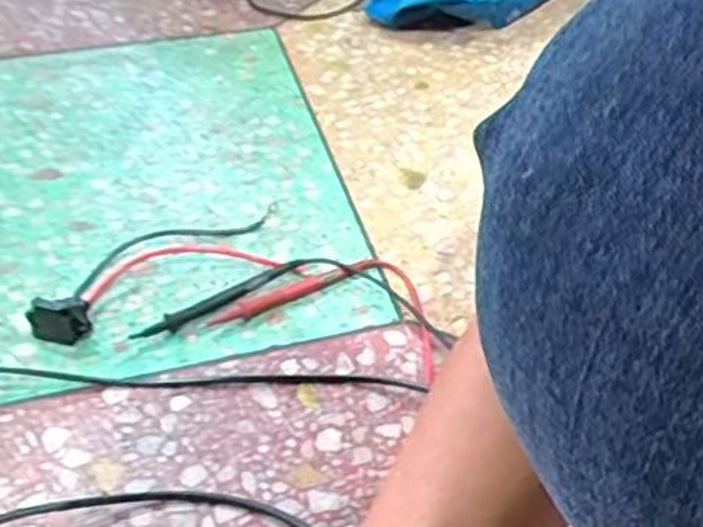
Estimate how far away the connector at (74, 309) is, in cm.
62.0
